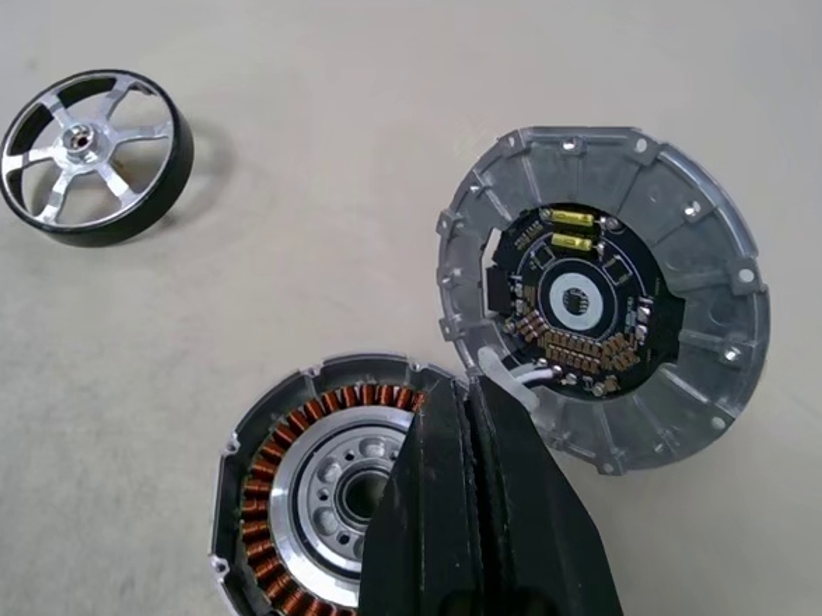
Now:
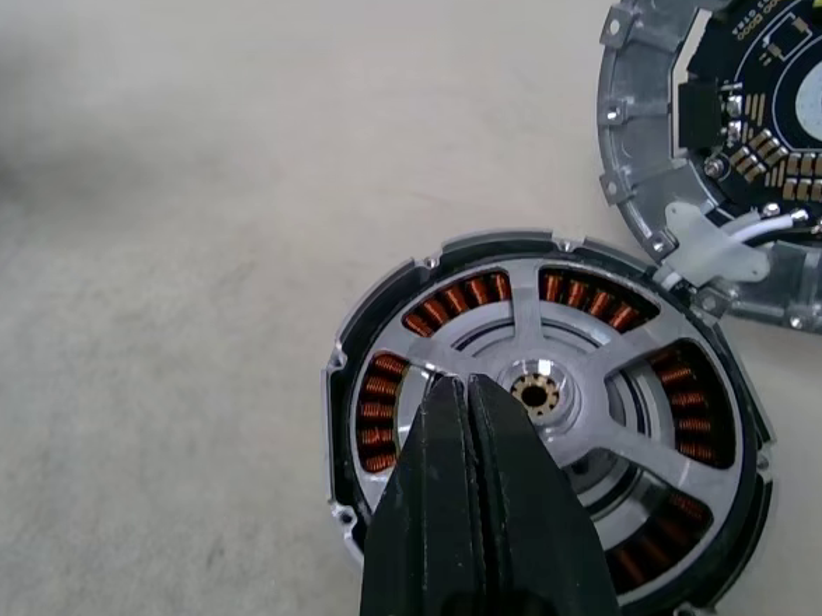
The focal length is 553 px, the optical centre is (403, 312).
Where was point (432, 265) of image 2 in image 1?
[314, 374]
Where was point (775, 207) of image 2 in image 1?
[544, 361]
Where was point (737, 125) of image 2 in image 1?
[520, 302]
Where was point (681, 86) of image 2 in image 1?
[487, 269]
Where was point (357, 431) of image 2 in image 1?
[240, 500]
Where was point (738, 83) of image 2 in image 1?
[519, 276]
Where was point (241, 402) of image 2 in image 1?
[163, 465]
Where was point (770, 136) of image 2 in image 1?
[538, 315]
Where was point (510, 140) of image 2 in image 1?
[409, 259]
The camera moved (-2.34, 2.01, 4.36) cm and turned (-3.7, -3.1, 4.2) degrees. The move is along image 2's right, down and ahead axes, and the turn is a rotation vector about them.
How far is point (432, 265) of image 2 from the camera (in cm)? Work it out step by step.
Match in image 1: (314, 374)
Lens distortion: small
Corrected for the turn = (314, 374) rotated by (3.7, 3.1, -4.2) degrees = (348, 343)
Parallax in x = 348 − 432 = -84 px
Pixels from centre = 348 − 403 = -55 px
Depth = (focal length × move right − pixels from centre × move ahead) ÷ parallax = (553 × (-2.34) − (-55) × 4.36) ÷ (-84) = (-1294.02 − (-239.8)) ÷ (-84) = -1054.22 ÷ (-84) = 12.6 cm
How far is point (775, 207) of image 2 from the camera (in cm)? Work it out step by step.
Match in image 1: (544, 361)
Lens distortion: small
Corrected for the turn = (544, 361) rotated by (3.7, 3.1, -4.2) degrees = (578, 314)
Parallax in x = 578 − 775 = -197 px
Pixels from centre = 578 − 403 = 175 px
Depth = (focal length × move right − pixels from centre × move ahead) ÷ parallax = (553 × (-2.34) − 175 × 4.36) ÷ (-197) = (-1294.02 − 763) ÷ (-197) = -2057.02 ÷ (-197) = 10.4 cm
